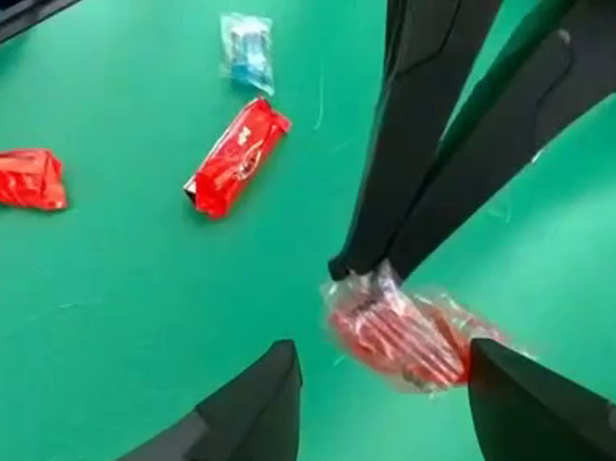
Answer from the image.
### Give the up/down error between the gripper's forward axis and the red candy at (x=11, y=178), measured in the wrist camera view. A rough figure will do. Tell me briefly.
1 cm up in the tool frame.

### How much approach distance remains between the fingertips and the red candy at (x=11, y=178)? A rough figure will do. Tell me briefly.
Roughly 19 cm ahead of the tips.

### To center the gripper on the red candy at (x=11, y=178), go left or right? Tell me briefly.
Confirmed: left.

